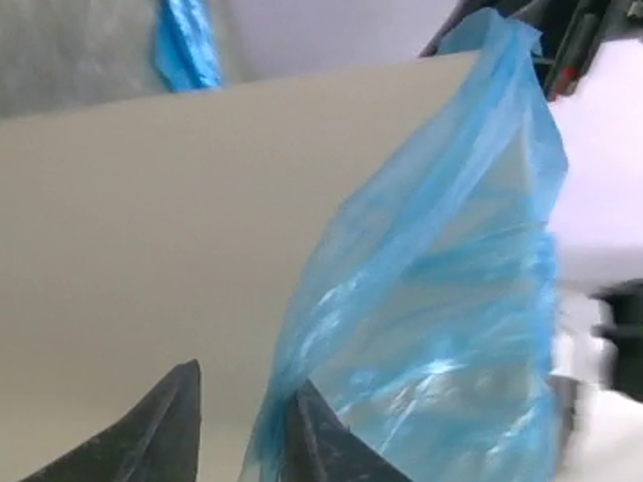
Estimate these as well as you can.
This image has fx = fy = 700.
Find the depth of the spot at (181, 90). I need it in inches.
Approx. 22.7 in
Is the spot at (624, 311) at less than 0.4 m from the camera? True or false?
False
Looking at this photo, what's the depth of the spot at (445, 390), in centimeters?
Approx. 15.9 cm
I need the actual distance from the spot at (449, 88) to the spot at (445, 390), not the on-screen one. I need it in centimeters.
Approx. 11.2 cm
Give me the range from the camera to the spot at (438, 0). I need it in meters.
Approx. 0.725 m
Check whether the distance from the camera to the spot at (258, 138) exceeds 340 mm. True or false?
False
